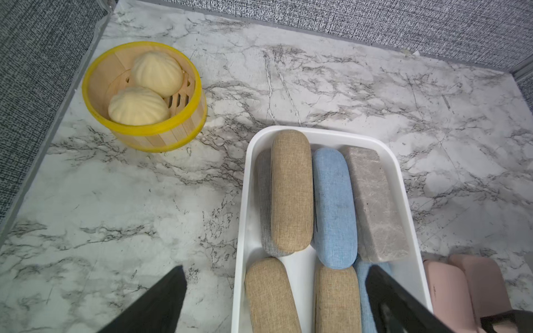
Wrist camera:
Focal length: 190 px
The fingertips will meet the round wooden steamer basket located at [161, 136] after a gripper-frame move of 16.6 cm to the left, 0.1 cm up and 21.0 cm forward.
